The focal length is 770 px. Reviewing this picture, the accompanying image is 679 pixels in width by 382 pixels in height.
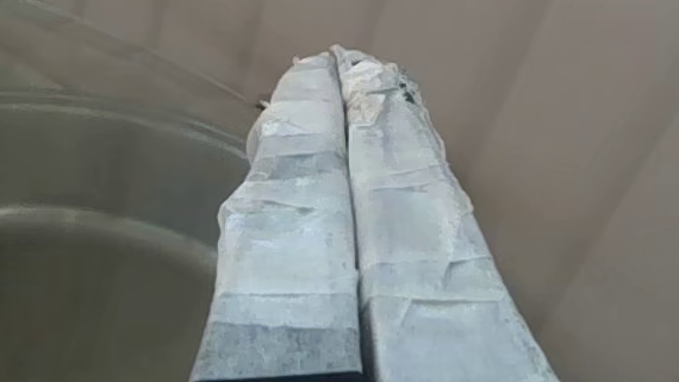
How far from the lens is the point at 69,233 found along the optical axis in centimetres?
40.1

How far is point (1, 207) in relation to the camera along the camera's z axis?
39.5cm

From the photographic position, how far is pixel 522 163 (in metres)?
0.391

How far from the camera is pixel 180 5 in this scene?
47.8 centimetres

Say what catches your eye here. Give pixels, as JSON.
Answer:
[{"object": "steel bowl", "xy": [13, 277]}]

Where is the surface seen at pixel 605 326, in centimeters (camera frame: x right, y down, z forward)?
(13.1, 6.7, 40.1)

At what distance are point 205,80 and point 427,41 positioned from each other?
0.507ft

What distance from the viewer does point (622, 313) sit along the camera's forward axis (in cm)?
39.3

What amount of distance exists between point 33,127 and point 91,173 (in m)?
0.039

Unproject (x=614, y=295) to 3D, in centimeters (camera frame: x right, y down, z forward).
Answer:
(13.3, 5.0, 39.2)

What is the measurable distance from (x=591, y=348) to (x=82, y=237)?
27.1 cm

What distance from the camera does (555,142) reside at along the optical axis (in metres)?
0.377

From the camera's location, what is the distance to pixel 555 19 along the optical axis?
0.354 meters

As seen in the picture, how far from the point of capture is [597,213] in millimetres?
380

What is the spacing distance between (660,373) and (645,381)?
1.0 cm
